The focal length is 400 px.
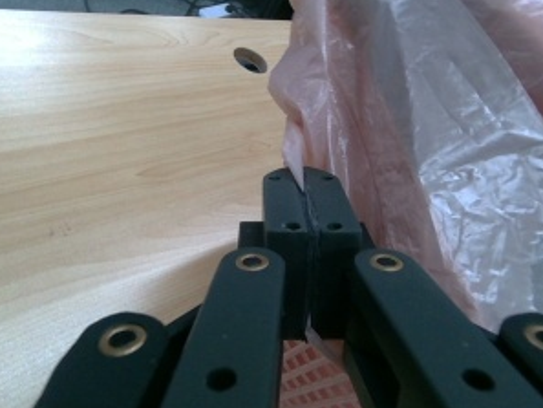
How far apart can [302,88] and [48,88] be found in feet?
0.98

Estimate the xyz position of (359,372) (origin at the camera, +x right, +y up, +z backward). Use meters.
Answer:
(0.017, -0.032, -0.075)

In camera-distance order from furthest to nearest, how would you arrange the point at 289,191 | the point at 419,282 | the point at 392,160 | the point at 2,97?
1. the point at 2,97
2. the point at 392,160
3. the point at 289,191
4. the point at 419,282

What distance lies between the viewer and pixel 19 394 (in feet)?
0.70

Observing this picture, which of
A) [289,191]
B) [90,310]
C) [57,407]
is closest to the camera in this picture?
[57,407]

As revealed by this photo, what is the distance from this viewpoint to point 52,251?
26.3cm

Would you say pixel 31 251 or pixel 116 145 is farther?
pixel 116 145

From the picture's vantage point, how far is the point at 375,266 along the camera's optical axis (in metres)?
0.08

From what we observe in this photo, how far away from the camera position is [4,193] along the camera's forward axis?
0.889 ft

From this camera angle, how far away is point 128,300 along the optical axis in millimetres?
269

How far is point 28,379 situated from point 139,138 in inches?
8.22

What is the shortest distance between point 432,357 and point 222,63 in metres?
0.48

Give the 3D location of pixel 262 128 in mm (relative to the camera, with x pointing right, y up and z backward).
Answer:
(-10, 84, -445)

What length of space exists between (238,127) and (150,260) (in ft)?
0.63

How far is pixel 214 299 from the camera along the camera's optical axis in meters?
0.07

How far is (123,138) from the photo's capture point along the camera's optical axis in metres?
0.35

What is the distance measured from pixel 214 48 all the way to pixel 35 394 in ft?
1.35

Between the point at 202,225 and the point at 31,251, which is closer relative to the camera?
the point at 31,251

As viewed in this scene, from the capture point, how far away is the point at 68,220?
0.922 feet

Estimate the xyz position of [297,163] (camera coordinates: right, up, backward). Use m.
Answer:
(0.007, 0.012, -0.117)

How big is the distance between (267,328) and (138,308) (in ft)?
0.77

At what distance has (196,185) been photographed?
1.159 ft

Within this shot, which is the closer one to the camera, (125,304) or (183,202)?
(125,304)
